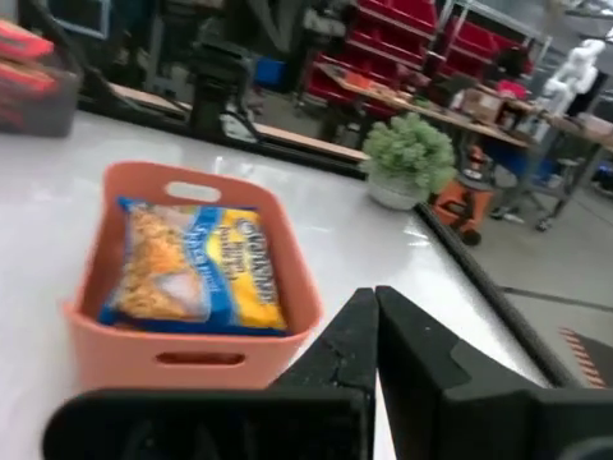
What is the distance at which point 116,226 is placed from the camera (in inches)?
13.24

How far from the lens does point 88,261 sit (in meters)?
0.27

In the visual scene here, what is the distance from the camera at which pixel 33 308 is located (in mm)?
292

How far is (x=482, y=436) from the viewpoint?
44 mm

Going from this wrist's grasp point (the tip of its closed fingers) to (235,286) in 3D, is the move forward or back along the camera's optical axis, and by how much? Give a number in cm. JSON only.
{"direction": "forward", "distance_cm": 16.7}

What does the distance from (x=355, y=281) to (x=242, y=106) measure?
0.38 metres

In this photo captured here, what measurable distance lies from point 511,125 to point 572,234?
4.171 feet

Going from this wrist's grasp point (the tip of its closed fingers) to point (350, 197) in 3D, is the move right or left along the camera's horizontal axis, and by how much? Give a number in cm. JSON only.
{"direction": "right", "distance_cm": 5.3}

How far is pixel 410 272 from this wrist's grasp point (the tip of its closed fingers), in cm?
41.3

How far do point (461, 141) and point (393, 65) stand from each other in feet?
2.77

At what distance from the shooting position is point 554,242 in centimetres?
350.8

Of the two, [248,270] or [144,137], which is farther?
[144,137]

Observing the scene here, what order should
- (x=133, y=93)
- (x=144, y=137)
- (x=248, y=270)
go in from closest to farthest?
(x=248, y=270) < (x=144, y=137) < (x=133, y=93)

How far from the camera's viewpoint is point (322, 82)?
370.9cm

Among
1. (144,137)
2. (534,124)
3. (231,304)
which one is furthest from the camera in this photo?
(534,124)

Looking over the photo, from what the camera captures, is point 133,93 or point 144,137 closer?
point 144,137

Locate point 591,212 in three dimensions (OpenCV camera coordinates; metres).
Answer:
(3.474, -0.210, 4.789)

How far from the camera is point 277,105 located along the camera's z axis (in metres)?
3.93

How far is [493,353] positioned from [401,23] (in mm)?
3695

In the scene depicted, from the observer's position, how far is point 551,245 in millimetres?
3383

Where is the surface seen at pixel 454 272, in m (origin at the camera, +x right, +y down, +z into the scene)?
(0.198, 0.057, 0.542)

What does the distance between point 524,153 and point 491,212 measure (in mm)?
570

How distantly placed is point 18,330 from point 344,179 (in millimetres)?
530

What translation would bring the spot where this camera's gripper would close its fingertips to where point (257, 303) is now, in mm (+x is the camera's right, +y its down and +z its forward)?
(-49, 29, 163)

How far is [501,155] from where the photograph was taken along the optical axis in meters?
3.48

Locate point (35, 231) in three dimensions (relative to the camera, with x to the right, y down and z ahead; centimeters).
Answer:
(-22.8, 0.2, 36.0)
